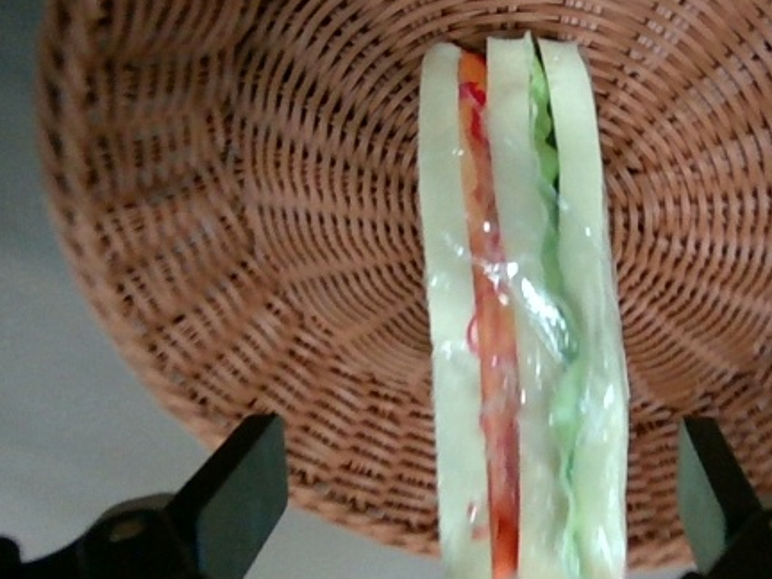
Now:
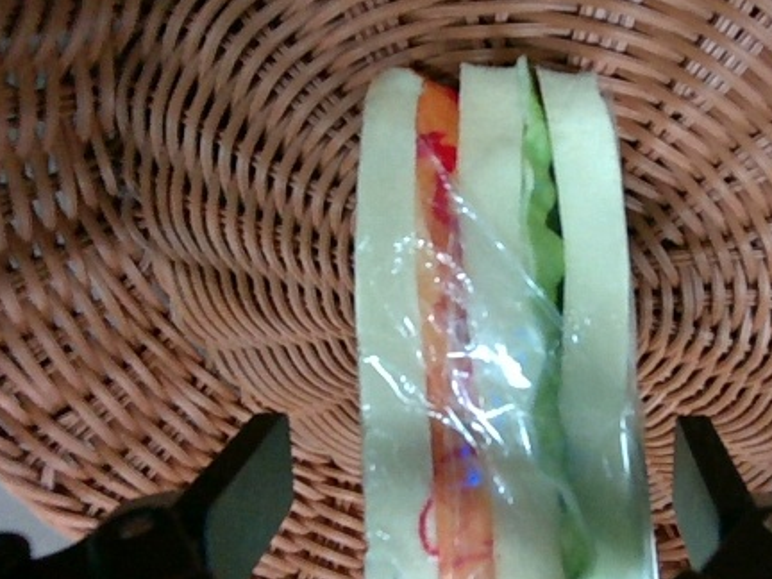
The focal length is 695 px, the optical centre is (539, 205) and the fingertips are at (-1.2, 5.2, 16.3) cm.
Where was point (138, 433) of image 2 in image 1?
[230, 343]
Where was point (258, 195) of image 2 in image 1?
[333, 147]
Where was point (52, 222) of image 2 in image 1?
[181, 170]
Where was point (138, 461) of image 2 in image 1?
[230, 365]
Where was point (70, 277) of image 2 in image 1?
[189, 214]
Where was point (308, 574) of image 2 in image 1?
[358, 463]
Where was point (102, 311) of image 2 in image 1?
[208, 243]
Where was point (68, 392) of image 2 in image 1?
[183, 304]
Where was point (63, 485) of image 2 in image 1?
[178, 376]
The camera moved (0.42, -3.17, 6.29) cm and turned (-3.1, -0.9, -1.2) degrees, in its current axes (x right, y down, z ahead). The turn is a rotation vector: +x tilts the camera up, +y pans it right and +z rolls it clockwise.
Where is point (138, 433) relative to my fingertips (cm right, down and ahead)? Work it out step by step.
Match in image 1: (230, 343)
Lens distortion: small
Corrected for the turn = (230, 343) rotated by (3.1, 0.9, 1.2) degrees = (243, 297)
Parallax in y = 297 − 433 = -136 px
Pixels from centre = 297 − 205 = 92 px
Depth = (focal length × move down − pixels from centre × move ahead) ÷ parallax = (695 × (-3.17) − 92 × 6.29) ÷ (-136) = (-2203.15 − 578.68) ÷ (-136) = -2781.83 ÷ (-136) = 20.5 cm
Right of the camera = (x − centre x) × depth ÷ focal length = (138 − 539) × 20.5 ÷ 695 = -11.8 cm
Down from the camera = (y − centre y) × depth ÷ focal length = (433 − 205) × 20.5 ÷ 695 = 6.7 cm
From the fingertips = (right, down, depth) − fingertips = (-11.8, 6.7, 20.5) − (-1.2, 5.2, 16.3) = (-10.6, 1.5, 4.2) cm
Between the fingers? no
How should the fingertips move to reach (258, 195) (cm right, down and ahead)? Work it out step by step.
Match in image 1: (333, 147)
Lens distortion: small
Corrected for the turn = (333, 147) rotated by (3.1, 0.9, 1.2) degrees = (345, 105)
Parallax in y = 105 − 195 = -90 px
Pixels from centre = 105 − 205 = -100 px
Depth = (focal length × move down − pixels from centre × move ahead) ÷ parallax = (695 × (-3.17) − (-100) × 6.29) ÷ (-90) = (-2203.15 − (-629)) ÷ (-90) = -1574.15 ÷ (-90) = 17.5 cm
Right of the camera = (x − centre x) × depth ÷ focal length = (258 − 539) × 17.5 ÷ 695 = -7.1 cm
Down from the camera = (y − centre y) × depth ÷ focal length = (195 − 205) × 17.5 ÷ 695 = -0.3 cm
From the fingertips = (right, down, depth) − fingertips = (-7.1, -0.3, 17.5) − (-1.2, 5.2, 16.3) = (-5.9, -5.5, 1.2) cm
Between the fingers? no
